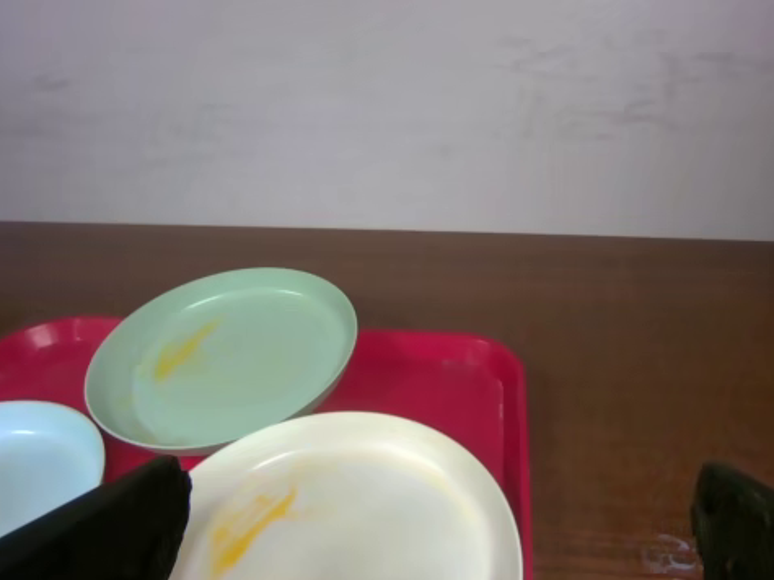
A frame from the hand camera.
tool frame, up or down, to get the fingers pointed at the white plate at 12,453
Down.
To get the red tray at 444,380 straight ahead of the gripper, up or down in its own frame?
Down.
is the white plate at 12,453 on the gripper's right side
No.
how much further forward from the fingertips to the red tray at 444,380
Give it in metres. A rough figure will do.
Approx. 0.26 m.
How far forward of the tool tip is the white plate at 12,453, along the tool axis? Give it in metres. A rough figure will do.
Approx. 0.18 m.
